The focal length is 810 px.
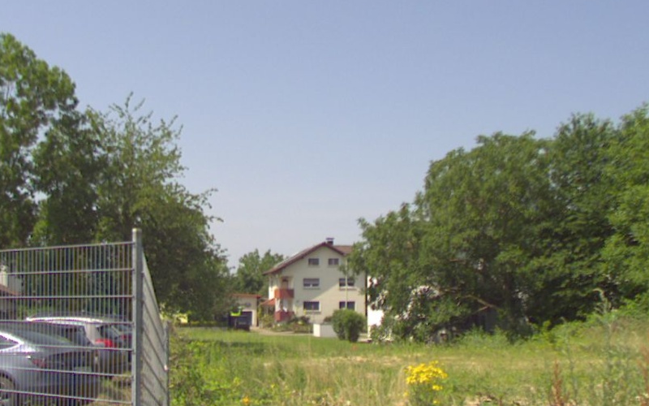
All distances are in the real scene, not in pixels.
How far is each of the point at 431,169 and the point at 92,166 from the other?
20279 mm

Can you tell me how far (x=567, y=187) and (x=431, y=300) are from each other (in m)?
9.31

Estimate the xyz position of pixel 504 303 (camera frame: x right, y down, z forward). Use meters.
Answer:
(10.26, 5.79, 49.41)

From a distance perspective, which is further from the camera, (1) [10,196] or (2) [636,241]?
(2) [636,241]

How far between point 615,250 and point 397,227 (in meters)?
10.8

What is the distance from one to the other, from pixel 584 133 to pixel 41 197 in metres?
29.4

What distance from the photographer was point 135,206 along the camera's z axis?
43283mm

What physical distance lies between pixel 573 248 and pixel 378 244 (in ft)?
35.3

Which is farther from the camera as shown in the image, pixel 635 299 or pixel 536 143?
pixel 536 143

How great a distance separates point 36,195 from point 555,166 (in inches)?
1111

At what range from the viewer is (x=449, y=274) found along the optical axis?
5071cm

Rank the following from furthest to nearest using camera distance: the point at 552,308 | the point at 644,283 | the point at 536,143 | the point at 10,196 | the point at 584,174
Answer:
the point at 552,308, the point at 536,143, the point at 584,174, the point at 10,196, the point at 644,283

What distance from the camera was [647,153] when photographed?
4196 cm

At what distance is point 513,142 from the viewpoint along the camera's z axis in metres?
46.9

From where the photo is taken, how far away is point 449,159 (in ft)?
152

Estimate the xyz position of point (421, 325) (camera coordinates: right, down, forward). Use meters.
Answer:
(5.75, 7.27, 50.65)

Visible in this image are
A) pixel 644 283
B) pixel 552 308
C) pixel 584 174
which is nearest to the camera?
pixel 644 283

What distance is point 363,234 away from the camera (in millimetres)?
52317

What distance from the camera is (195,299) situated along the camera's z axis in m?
47.6

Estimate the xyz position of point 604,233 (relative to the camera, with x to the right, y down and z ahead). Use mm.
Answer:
(14194, 1734, 45263)

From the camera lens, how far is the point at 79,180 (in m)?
49.7

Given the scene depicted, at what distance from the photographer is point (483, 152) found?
45213mm
